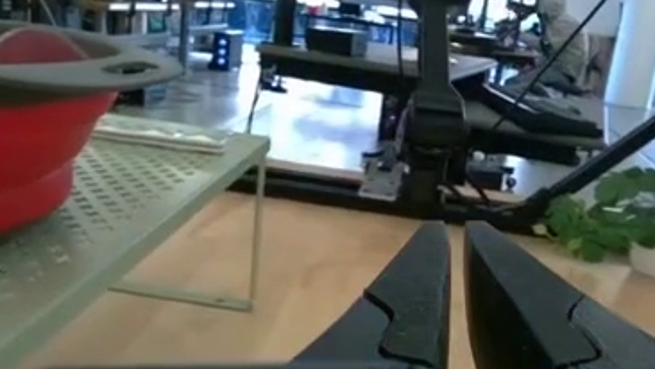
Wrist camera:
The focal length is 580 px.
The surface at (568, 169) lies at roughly 113.5 centimeters from the camera.
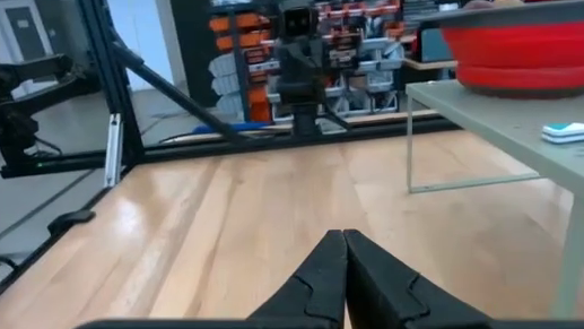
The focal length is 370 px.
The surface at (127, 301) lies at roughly 36.7 centimeters from the camera.
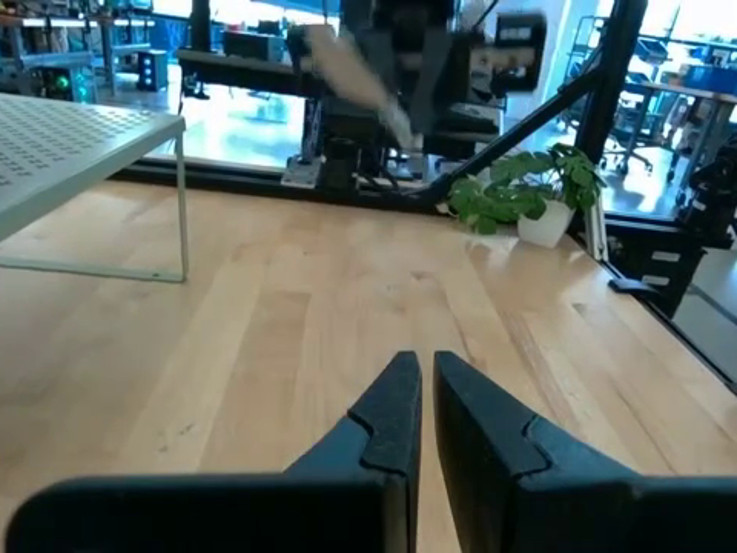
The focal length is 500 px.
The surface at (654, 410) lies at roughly 38.5 centimeters from the camera.
